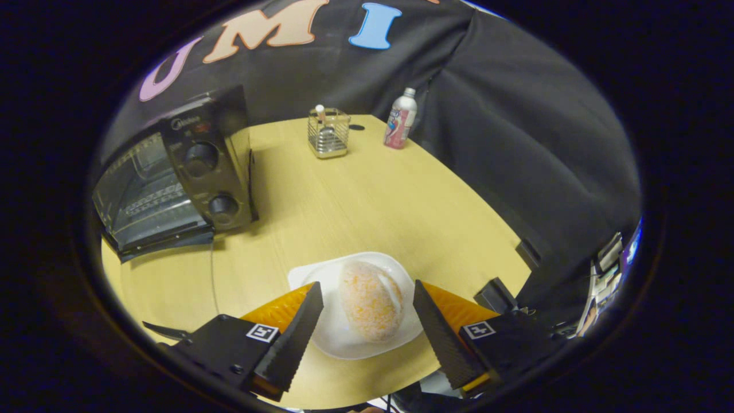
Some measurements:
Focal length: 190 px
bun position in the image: [371, 308]
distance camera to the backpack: No backpack in this image.
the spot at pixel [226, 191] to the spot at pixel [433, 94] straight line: 895 millimetres.
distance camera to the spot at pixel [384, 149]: 492 millimetres.
